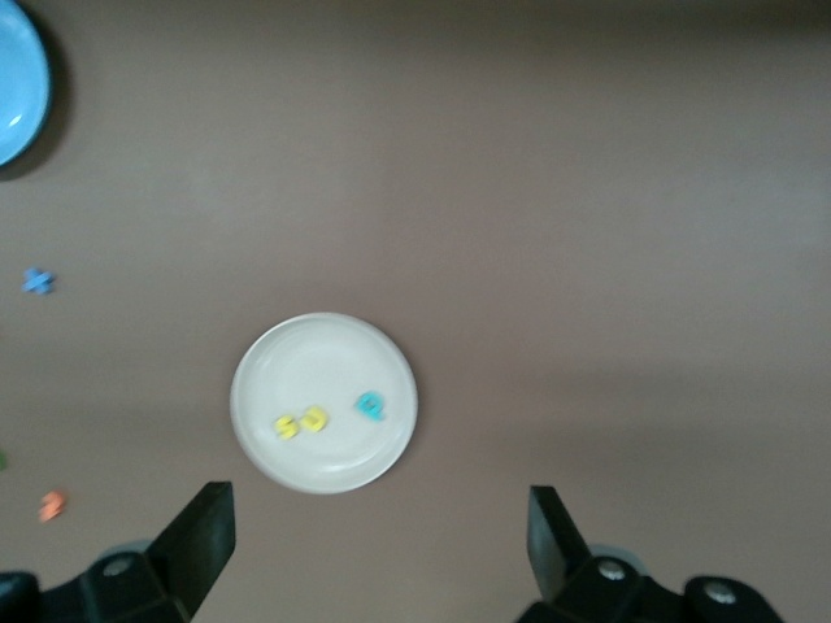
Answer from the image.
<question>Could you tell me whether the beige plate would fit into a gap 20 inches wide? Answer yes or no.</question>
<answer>Yes</answer>
